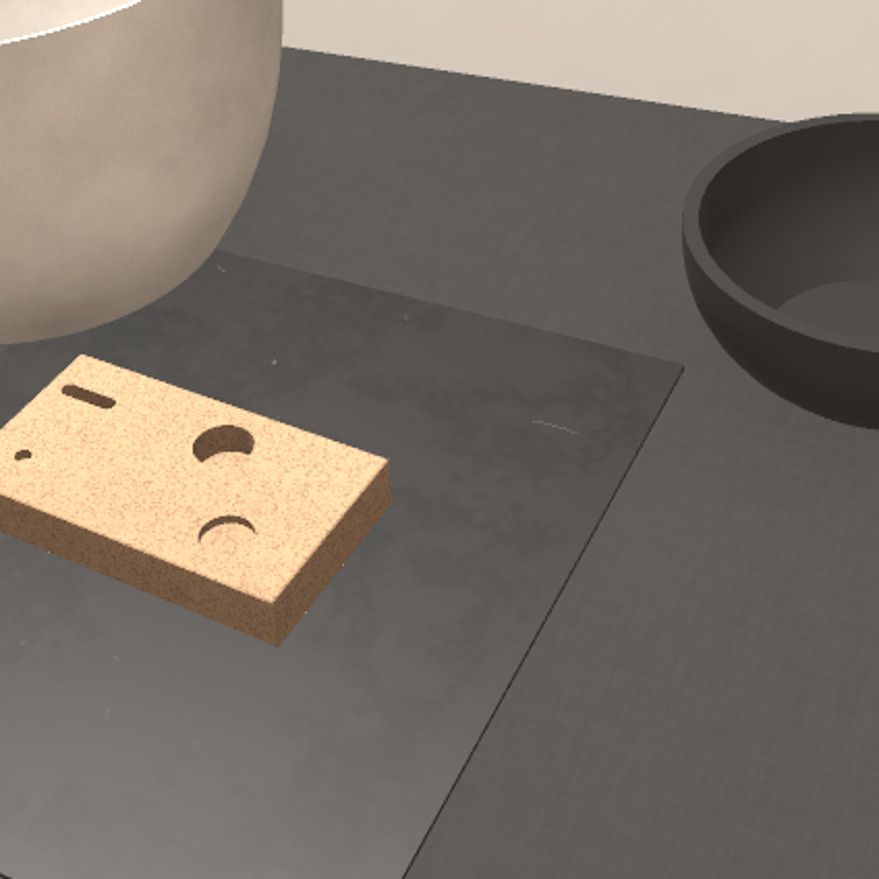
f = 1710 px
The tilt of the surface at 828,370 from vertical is 8°.
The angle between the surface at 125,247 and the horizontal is 74°.
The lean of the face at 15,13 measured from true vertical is 17°.
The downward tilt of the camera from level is 42°.
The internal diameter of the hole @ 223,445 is 0.02 metres.
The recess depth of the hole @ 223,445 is 0.01 metres.
